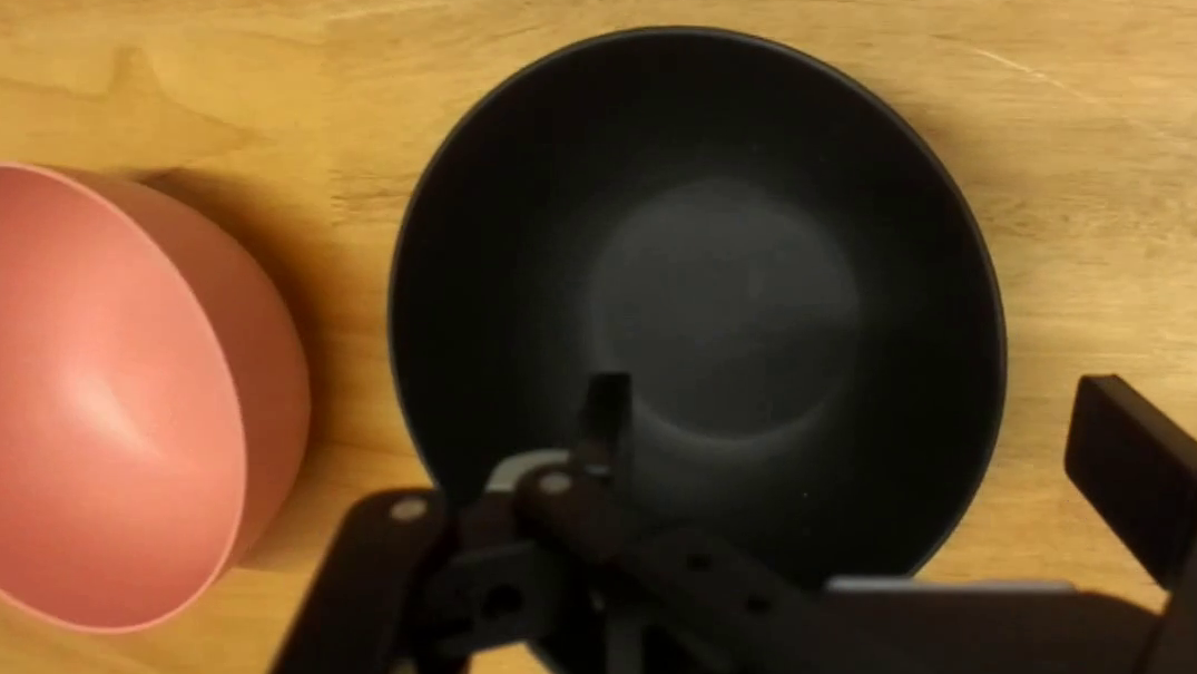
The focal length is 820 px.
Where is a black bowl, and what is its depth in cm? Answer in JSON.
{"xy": [692, 225], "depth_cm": 27.7}
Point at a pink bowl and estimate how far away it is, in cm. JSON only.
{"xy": [143, 355], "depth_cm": 35.1}
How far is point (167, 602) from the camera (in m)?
0.30
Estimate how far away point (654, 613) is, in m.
0.09
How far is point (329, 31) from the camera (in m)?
0.30
